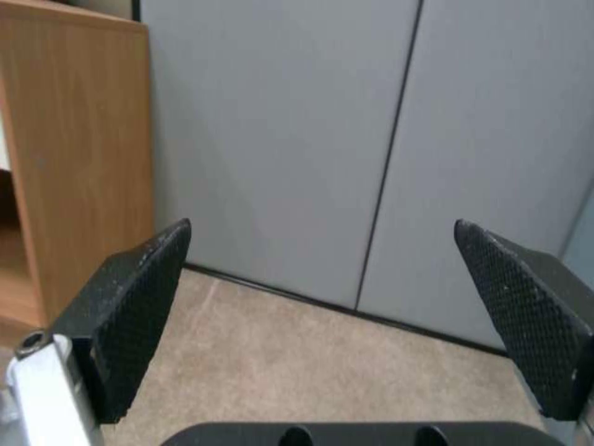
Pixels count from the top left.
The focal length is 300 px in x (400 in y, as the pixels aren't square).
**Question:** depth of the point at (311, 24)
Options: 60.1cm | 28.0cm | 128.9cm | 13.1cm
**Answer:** 60.1cm

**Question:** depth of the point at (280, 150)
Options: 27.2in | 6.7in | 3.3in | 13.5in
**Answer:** 27.2in

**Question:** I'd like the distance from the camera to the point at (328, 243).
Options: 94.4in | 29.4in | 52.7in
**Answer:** 29.4in

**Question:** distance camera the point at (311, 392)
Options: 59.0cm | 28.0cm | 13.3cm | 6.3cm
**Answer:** 59.0cm

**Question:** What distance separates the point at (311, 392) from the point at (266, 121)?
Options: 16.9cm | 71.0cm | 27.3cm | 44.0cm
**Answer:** 44.0cm

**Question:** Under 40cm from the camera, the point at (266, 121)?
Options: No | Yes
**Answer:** No

